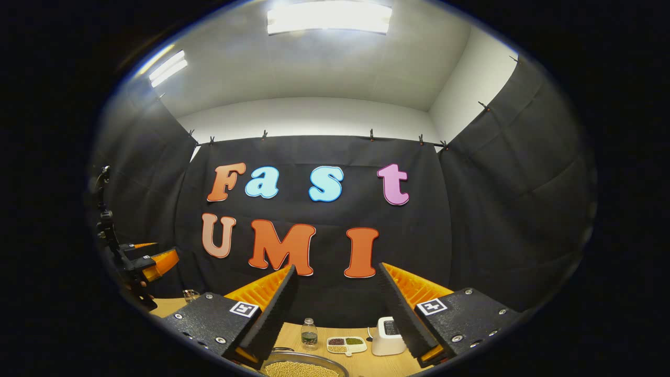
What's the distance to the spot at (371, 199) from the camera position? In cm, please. 76.7 cm
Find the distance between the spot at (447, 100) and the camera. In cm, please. 138.8 cm
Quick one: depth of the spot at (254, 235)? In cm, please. 70.4 cm
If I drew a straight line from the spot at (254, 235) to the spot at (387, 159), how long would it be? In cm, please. 81.8 cm
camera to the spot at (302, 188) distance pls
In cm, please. 79.4 cm
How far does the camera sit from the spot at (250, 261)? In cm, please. 64.8 cm
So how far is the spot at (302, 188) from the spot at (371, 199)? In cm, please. 33.2 cm
